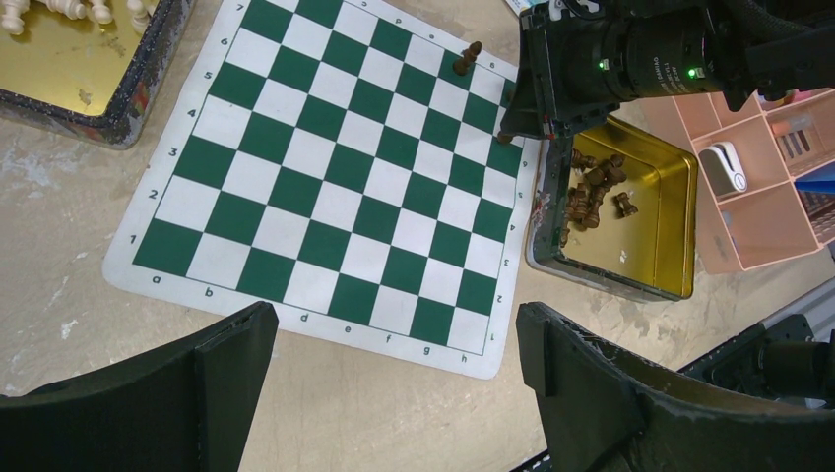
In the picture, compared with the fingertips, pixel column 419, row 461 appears lower.
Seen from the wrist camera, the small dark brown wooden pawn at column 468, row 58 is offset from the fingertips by 5.2 centimetres right.
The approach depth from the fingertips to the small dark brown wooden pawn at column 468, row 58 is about 33.5 centimetres.
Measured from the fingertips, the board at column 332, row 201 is 24.0 centimetres away.
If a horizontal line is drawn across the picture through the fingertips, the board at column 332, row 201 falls above it.
